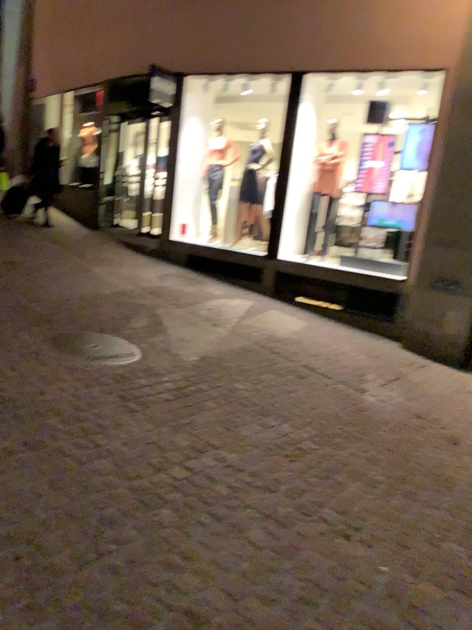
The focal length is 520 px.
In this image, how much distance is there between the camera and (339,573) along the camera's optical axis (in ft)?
6.74

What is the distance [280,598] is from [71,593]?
0.72 metres

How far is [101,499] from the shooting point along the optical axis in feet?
6.97

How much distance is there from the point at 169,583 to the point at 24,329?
263 cm

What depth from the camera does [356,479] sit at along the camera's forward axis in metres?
2.90

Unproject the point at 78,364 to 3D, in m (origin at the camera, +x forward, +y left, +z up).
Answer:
(3.51, 1.06, -0.38)

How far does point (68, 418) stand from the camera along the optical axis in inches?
108

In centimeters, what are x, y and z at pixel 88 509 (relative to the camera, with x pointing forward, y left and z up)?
(205, 58, -79)

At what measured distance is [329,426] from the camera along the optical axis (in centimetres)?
359

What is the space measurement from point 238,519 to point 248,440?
32.2 inches

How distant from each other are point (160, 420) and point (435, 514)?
1.58 m

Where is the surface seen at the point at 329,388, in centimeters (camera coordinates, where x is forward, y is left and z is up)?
(439, -80, -68)

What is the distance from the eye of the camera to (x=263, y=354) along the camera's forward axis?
4871 mm

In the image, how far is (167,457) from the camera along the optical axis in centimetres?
260

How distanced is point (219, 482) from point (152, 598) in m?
0.83

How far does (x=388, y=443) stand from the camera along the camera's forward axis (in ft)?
11.7

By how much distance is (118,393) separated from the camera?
3.22 m

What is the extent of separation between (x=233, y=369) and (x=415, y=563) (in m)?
2.23
